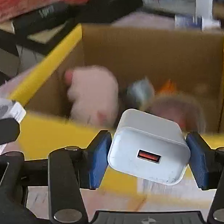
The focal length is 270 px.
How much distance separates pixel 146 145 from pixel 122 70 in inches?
13.04

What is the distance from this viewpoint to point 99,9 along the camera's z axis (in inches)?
26.80

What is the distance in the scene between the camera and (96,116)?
34.9 cm

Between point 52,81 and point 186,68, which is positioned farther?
point 186,68

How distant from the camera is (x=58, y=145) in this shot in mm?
278

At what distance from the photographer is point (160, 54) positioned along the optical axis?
0.399 m

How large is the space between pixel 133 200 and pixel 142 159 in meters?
0.198

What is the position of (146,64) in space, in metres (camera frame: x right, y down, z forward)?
(0.054, -0.074, 0.418)

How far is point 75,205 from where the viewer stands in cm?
6.6

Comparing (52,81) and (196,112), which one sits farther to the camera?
(52,81)

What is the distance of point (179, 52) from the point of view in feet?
1.267

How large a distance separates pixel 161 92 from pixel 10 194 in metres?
0.320

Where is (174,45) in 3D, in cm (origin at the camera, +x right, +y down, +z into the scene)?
(9.2, -9.7, 38.3)

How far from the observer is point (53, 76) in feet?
1.175

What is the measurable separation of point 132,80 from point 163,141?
13.16 inches

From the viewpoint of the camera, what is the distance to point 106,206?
301 mm

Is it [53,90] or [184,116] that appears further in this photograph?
[53,90]

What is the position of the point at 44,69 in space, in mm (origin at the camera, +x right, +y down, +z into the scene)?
(-87, -52, 334)

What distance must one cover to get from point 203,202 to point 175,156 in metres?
0.191

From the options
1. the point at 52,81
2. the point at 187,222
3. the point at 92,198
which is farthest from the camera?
the point at 52,81

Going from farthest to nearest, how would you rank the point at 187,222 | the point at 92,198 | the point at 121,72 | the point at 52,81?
the point at 121,72
the point at 52,81
the point at 92,198
the point at 187,222

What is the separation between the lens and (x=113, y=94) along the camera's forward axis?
0.372 metres

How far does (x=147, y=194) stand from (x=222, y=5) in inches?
22.03
